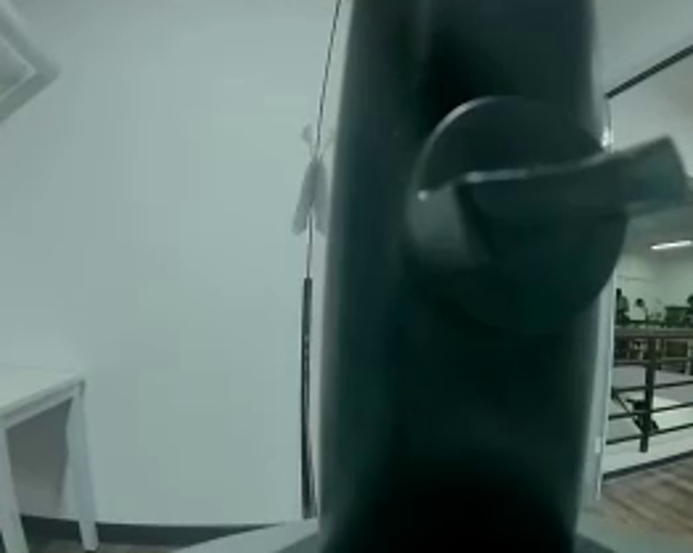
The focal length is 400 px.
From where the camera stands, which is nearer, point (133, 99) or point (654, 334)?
point (133, 99)

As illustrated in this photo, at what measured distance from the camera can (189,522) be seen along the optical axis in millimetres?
1555

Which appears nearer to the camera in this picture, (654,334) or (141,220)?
(141,220)

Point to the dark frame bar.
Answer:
(461, 181)

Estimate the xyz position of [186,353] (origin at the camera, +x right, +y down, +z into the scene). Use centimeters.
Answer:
(-65.9, 30.1, 161.2)

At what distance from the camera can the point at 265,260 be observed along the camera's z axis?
1668 mm

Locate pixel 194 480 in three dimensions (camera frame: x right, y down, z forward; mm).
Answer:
(-677, 843, 1574)

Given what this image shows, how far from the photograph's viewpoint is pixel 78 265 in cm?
158.9

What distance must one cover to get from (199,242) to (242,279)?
9.06 inches

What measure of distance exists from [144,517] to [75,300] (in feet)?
3.144

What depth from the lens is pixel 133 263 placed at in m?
1.616

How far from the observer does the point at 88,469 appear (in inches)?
60.09

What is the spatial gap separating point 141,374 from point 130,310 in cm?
25.9

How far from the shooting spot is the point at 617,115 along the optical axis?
2.078 meters

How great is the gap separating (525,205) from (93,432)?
6.468 ft

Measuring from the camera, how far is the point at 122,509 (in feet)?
5.011

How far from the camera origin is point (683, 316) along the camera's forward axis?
292.6 cm

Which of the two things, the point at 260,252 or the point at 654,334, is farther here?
the point at 654,334
